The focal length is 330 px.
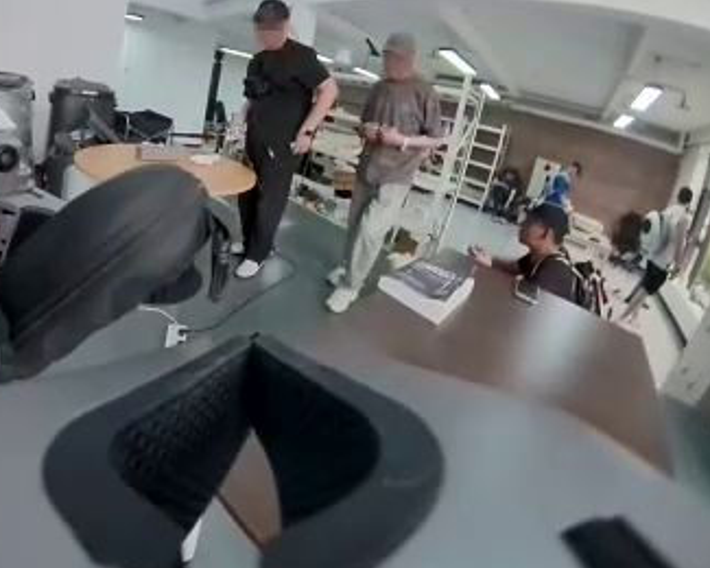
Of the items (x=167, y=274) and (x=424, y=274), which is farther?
(x=424, y=274)

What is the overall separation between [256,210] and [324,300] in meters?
0.773

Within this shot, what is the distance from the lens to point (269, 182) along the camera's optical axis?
190.7 cm

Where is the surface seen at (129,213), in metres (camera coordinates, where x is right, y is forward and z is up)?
(-0.088, 0.108, 0.024)

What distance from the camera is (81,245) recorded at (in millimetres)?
102

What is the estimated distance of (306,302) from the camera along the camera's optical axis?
2.245m

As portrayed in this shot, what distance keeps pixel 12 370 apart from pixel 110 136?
2.338 metres

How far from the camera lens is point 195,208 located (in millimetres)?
128

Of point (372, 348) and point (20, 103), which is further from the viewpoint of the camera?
point (20, 103)

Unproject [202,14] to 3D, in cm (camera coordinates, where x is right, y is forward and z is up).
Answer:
(-236.0, 382.3, 446.2)

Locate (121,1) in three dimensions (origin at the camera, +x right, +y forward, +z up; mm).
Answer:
(-2345, 1980, 2908)

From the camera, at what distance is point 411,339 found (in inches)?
30.35

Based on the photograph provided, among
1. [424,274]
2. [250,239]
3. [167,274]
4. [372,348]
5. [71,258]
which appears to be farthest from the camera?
[250,239]

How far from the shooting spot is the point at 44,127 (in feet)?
6.283

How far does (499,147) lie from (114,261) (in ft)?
23.873

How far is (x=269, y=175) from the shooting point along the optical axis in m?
1.881

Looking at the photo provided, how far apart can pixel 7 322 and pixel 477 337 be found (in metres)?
0.886

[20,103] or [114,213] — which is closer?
[114,213]

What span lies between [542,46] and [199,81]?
6.116 m

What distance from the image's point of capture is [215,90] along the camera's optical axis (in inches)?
215.36

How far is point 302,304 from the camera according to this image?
2.213 m

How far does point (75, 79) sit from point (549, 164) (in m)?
7.589

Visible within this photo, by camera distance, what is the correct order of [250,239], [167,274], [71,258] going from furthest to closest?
1. [250,239]
2. [167,274]
3. [71,258]
